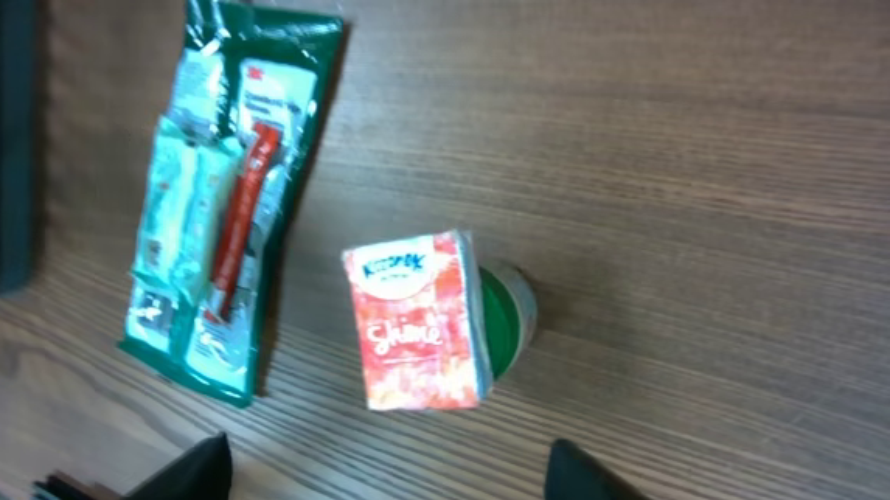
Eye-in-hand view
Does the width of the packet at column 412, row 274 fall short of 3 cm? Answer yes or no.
no
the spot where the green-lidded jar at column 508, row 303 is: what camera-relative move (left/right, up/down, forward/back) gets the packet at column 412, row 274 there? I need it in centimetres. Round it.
right 5 cm, then down 1 cm, then forward 2 cm
